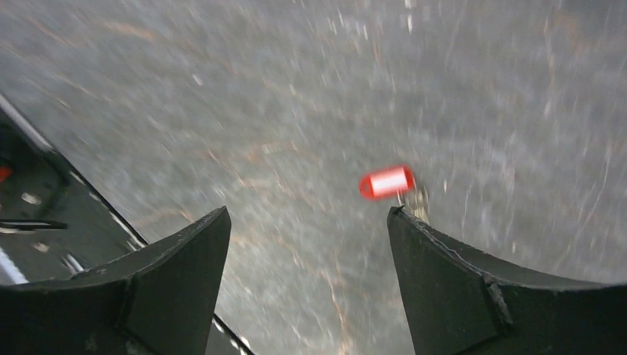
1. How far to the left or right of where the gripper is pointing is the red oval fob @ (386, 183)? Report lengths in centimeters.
right: 6.7 centimeters
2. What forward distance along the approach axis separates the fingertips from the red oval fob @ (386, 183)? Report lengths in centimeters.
approx. 9.5 centimeters
